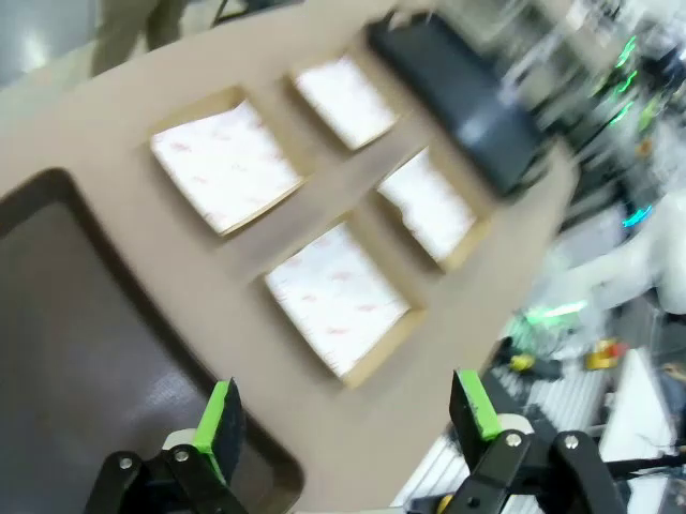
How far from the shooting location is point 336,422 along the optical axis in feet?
1.214

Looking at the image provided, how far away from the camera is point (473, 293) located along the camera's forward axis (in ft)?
1.680

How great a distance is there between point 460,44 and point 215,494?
85.5 centimetres

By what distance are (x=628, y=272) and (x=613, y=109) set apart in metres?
1.801

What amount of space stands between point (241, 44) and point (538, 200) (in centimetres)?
58.0

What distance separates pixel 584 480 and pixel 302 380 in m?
0.322

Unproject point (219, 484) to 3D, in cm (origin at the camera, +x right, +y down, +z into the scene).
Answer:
(-3.0, 5.4, 8.1)

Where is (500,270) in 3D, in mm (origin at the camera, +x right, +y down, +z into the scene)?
(237, 12, 552)

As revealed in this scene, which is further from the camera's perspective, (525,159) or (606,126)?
(606,126)

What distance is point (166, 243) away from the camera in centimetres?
35.2

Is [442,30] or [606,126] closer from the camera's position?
[442,30]

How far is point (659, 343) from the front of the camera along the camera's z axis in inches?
99.32

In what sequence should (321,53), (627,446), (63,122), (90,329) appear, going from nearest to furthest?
(90,329)
(63,122)
(321,53)
(627,446)

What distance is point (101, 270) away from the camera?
312 mm

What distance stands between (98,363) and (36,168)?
215 mm

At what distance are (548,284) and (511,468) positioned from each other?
2.804 feet

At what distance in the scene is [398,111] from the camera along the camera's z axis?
556 millimetres

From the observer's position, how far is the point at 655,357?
2.475 m

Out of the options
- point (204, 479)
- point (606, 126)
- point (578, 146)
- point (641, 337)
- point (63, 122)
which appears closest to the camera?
point (204, 479)

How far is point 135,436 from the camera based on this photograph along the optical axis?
10.97 inches

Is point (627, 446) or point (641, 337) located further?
point (641, 337)

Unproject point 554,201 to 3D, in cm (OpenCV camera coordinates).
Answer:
(43.0, -12.2, 70.1)

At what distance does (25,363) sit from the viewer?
9.88 inches
